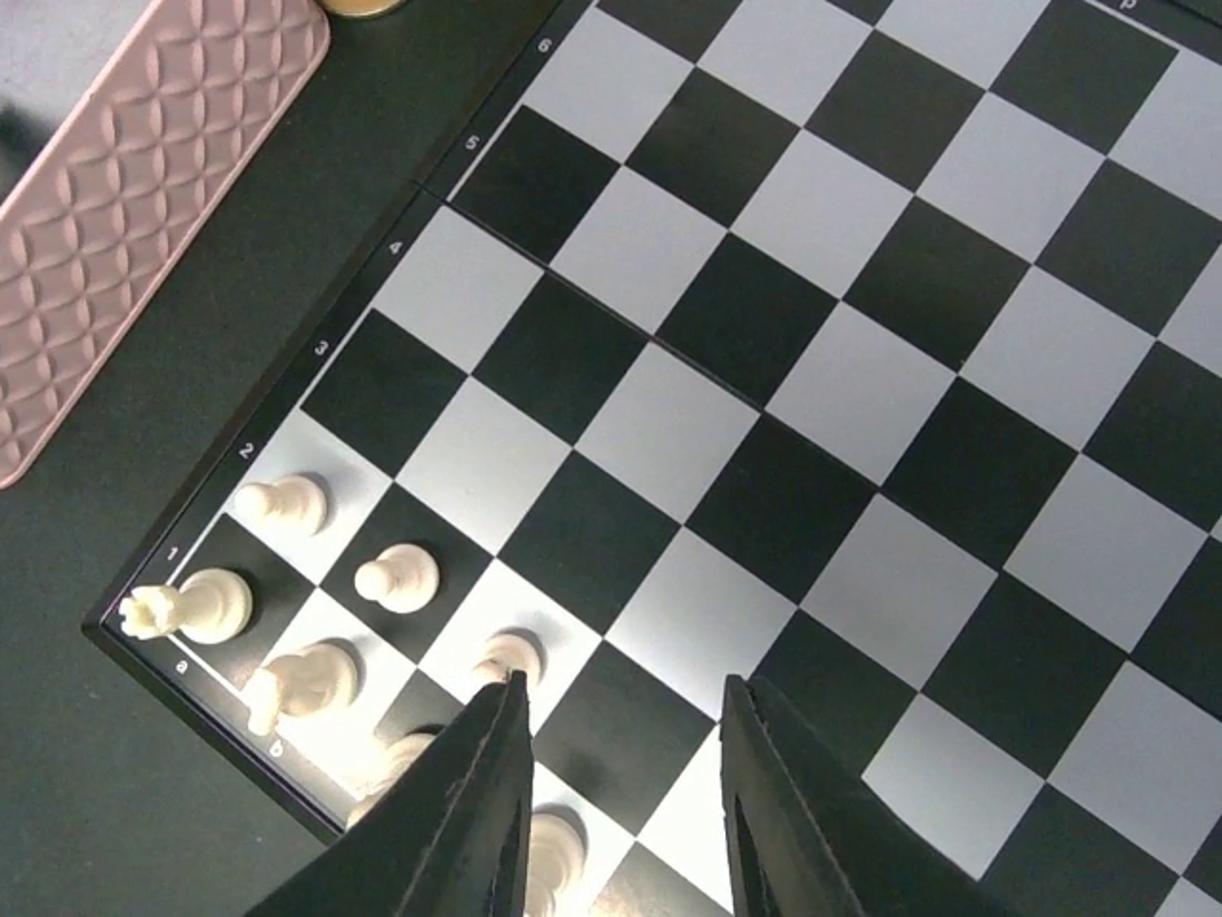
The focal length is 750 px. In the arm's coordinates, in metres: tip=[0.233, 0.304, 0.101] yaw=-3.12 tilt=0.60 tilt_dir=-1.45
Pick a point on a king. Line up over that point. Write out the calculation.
King: at (554, 858)
Where the gripper would land: (646, 655)
Gap right in the picture ~ -0.020 m
Gap up in the picture ~ -0.042 m
Picture right, in the arm's axes = (cos(yaw), sin(yaw)) = (cos(-3.12), sin(-3.12)) = (-1.000, -0.022)
Picture up, in the arm's axes = (-sin(yaw), cos(yaw)) = (0.022, -1.000)
Move = gap right * picture right + gap up * picture up = -0.020 * (-1.000, -0.022) + (-0.042) * (0.022, -1.000) = (0.019, 0.042) m
Goal = tip + move = (0.233, 0.304) + (0.019, 0.042) = (0.252, 0.346) m
Distance to move = sqrt(0.019**2 + 0.042**2) = 0.046 m
Lined up to begin with (within 0.02 m)? 0.046 >= 0.02, so no
